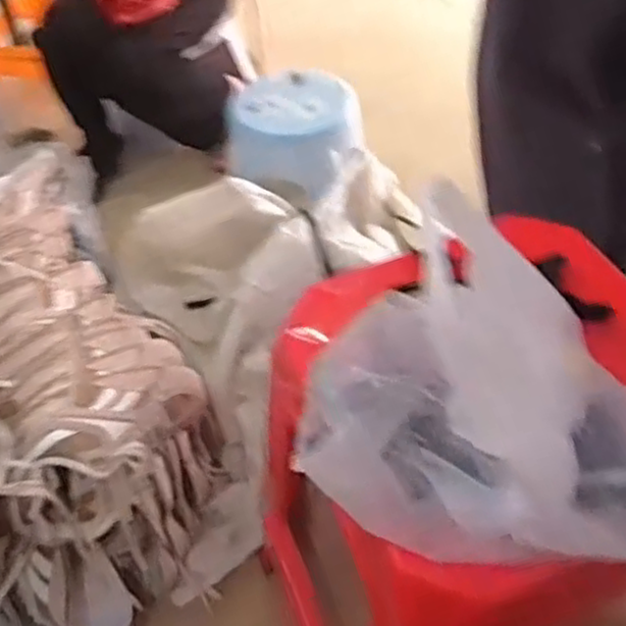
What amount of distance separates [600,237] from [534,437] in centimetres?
64.1

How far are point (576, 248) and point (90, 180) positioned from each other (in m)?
1.015

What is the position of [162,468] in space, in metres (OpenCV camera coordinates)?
(-0.201, 0.197, 0.991)

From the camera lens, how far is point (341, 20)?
8.483ft

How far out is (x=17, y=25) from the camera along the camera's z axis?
1625 mm

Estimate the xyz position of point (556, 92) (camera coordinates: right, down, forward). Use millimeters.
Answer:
(285, -266, 875)

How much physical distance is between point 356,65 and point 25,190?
194.2cm

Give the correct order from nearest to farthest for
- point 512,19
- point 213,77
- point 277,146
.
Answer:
point 512,19 < point 277,146 < point 213,77

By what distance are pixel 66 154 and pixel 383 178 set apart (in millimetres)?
600

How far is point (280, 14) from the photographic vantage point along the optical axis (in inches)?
102.40

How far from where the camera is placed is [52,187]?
1.309m

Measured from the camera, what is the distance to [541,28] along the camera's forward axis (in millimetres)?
805

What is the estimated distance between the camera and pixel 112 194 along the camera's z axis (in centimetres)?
152.7

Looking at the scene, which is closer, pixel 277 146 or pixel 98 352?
pixel 98 352

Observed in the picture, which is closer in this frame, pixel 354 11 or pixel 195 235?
pixel 195 235

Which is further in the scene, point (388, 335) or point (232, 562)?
point (232, 562)

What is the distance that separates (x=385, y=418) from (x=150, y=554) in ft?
1.866

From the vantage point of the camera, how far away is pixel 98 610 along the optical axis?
89.7 cm

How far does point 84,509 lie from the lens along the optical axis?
779 millimetres

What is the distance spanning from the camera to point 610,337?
608 millimetres

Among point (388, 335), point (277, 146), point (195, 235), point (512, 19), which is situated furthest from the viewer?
point (277, 146)

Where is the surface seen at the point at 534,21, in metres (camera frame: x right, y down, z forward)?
(0.242, -0.324, 0.805)

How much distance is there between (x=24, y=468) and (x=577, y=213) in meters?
0.740
